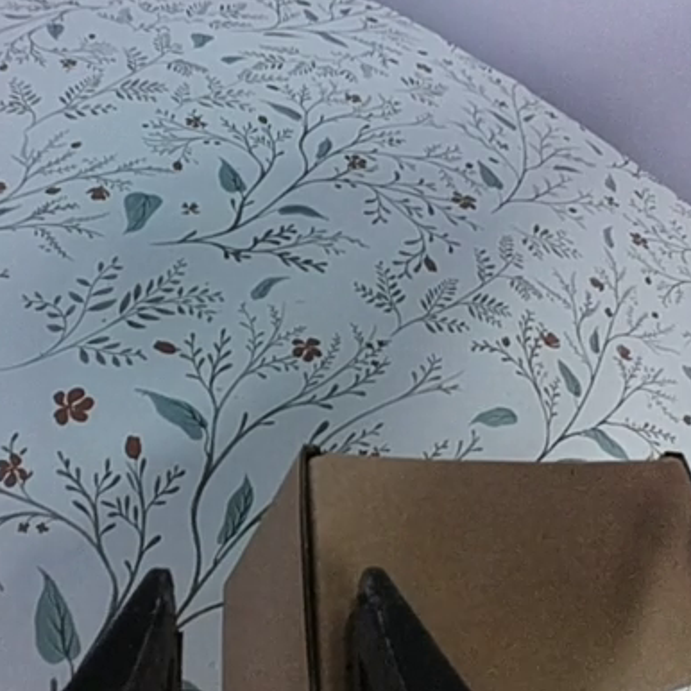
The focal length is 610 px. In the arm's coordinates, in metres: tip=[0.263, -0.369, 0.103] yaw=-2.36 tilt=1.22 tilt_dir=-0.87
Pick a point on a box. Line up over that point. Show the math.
Box: at (566, 584)
Going straight down, the gripper lands at: (193, 674)
Gap right in the image: about 0.064 m
Gap up in the image: about 0.002 m
Image right, in the arm's axes = (cos(yaw), sin(yaw)) = (cos(-2.36), sin(-2.36)) = (-0.710, -0.704)
Image up, in the arm's axes = (-sin(yaw), cos(yaw)) = (0.704, -0.710)
Move = gap right * image right + gap up * image up = 0.064 * (-0.710, -0.704) + 0.002 * (0.704, -0.710) = (-0.044, -0.046) m
Target = tip + move = (0.263, -0.369) + (-0.044, -0.046) = (0.219, -0.415) m
Length of the move = sqrt((-0.044)^2 + (-0.046)^2) = 0.064 m
Lined up before the move (within 0.02 m)? 0.064 >= 0.02, so no
